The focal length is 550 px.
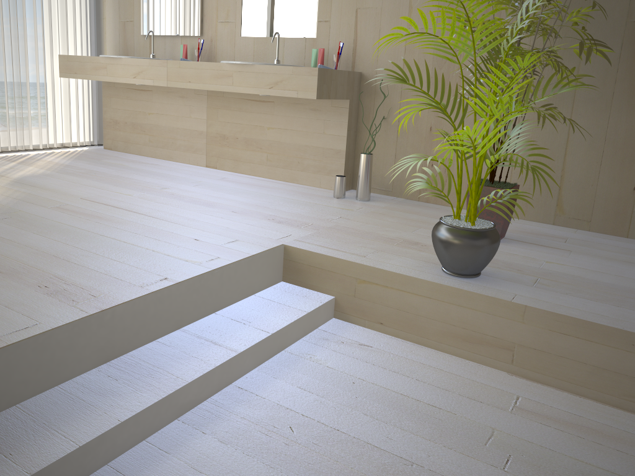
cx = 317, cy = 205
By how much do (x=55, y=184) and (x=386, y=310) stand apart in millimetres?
2215

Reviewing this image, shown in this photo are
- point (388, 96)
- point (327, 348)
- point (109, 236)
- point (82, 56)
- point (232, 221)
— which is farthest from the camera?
point (82, 56)

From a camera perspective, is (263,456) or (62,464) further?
(263,456)

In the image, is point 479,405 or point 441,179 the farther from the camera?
point 441,179

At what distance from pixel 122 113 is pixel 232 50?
47.5 inches

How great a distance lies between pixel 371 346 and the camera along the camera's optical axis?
2079 millimetres

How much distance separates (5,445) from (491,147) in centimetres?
183

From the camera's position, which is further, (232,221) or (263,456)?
(232,221)

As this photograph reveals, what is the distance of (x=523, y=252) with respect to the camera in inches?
98.3

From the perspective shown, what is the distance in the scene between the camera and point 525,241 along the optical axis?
8.82 feet

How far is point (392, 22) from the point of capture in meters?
3.39

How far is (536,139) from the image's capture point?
10.00 ft

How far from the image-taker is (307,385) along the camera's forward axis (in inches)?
70.2

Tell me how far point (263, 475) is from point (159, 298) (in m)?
0.69

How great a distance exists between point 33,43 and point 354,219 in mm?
3014

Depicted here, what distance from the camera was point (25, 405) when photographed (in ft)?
4.69

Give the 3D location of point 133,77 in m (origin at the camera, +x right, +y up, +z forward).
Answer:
(-1.31, 0.91, 3.91)

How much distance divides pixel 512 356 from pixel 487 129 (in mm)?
810

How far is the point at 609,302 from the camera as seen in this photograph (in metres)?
1.95

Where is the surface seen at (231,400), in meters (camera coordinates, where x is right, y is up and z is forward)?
(-0.26, -0.60, 1.67)

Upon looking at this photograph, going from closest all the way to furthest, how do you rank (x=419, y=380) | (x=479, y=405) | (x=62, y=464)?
(x=62, y=464) → (x=479, y=405) → (x=419, y=380)

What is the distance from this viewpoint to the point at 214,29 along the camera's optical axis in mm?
4130

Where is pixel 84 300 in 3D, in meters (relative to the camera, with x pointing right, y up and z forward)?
(-0.72, -0.29, 1.68)
